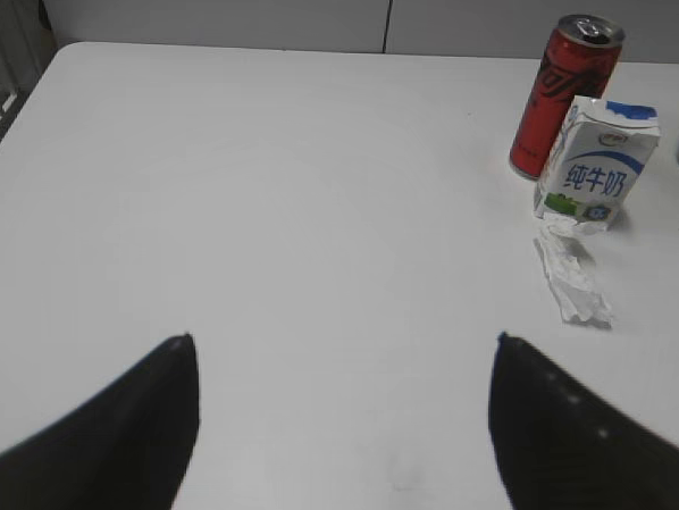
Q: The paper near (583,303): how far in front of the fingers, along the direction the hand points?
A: 27.7 centimetres.
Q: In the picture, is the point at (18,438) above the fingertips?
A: No.
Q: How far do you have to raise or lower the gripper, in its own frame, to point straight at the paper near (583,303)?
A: Move 13.4 centimetres down.
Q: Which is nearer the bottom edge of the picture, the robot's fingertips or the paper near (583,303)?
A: The robot's fingertips are closer to the bottom edge than the paper near (583,303).
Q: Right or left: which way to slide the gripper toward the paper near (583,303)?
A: It's right for the paper near (583,303).
